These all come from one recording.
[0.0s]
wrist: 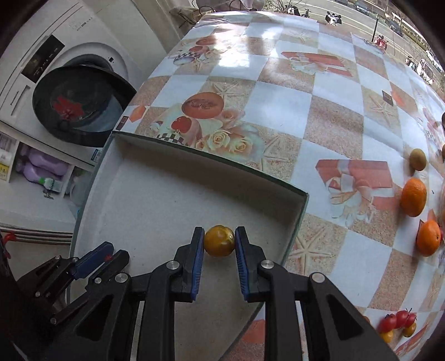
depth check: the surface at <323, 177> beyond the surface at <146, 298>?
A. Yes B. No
A
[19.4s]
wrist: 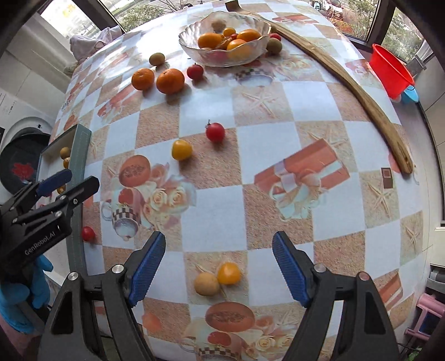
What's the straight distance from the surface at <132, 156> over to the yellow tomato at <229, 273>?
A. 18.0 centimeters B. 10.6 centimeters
A
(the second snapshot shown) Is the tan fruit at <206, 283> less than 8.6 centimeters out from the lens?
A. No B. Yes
A
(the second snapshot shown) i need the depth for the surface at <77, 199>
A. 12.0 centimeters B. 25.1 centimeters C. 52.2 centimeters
A
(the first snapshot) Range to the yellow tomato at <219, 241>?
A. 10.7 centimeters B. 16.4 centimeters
A
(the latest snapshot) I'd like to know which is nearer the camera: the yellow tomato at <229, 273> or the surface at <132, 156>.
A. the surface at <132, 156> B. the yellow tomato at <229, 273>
B
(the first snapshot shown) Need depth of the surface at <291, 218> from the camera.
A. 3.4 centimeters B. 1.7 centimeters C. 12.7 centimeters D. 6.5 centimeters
C
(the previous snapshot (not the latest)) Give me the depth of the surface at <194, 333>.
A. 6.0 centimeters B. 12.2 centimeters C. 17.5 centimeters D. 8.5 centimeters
B
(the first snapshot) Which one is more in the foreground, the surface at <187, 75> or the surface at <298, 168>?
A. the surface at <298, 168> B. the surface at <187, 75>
A
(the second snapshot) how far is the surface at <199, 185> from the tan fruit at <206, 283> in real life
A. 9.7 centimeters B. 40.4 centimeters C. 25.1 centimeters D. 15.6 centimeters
A
